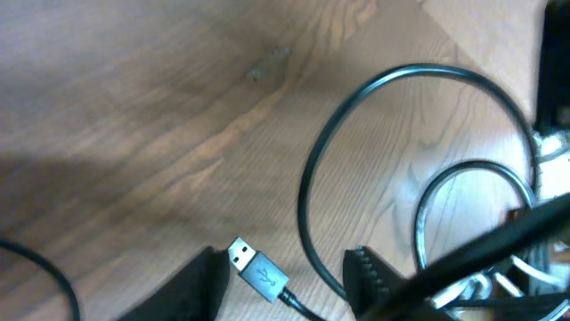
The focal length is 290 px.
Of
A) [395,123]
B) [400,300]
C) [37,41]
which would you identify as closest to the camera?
[400,300]

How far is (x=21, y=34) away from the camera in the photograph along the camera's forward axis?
222 millimetres

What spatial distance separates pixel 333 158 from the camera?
329mm

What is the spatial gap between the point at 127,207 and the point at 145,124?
7.1 centimetres

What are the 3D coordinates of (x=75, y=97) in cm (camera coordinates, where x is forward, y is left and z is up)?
(22.2, 16.4, 4.9)

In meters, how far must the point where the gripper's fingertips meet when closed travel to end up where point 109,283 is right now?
0.153

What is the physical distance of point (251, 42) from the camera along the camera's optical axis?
34.2cm

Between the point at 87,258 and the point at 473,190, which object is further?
the point at 473,190

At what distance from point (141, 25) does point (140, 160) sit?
0.142m

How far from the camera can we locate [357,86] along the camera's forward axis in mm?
410

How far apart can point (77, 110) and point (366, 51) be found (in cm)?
39.9

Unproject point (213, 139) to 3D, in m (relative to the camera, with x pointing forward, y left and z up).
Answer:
(0.265, 0.068, 0.019)

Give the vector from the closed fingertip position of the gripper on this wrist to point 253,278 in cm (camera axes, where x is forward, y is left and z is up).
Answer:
(3.4, 1.4, -1.9)

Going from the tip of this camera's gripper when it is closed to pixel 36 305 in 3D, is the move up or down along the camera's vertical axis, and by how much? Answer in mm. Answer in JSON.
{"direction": "down", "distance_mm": 50}

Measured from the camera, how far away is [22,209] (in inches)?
7.09

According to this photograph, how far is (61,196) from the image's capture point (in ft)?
0.630

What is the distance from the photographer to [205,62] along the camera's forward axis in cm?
29.6

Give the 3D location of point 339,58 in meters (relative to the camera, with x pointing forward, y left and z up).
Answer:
(0.416, -0.076, 0.147)

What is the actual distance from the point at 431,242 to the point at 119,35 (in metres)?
0.404

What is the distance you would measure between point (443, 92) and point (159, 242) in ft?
1.766

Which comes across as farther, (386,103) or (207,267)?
(386,103)

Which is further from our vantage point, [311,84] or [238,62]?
[311,84]

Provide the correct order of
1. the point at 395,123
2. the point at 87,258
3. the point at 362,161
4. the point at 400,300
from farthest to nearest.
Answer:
the point at 395,123 → the point at 362,161 → the point at 87,258 → the point at 400,300

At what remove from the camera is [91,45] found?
0.806ft

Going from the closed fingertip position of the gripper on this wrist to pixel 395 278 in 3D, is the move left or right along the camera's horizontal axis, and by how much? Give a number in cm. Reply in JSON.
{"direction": "right", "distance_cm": 2.8}

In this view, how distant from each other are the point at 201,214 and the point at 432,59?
549mm

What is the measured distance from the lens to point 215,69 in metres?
0.299
